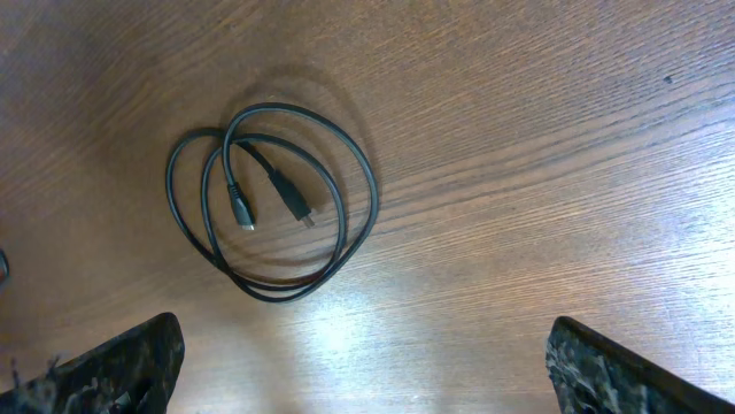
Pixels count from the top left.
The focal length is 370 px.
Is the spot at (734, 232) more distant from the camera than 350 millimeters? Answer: nope
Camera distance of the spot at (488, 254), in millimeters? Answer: 263 millimeters
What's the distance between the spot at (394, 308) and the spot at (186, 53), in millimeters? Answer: 257 millimeters
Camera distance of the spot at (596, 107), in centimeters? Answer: 20.3 centimeters
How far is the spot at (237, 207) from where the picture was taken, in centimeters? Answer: 31.0 centimeters
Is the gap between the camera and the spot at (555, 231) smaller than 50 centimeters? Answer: yep
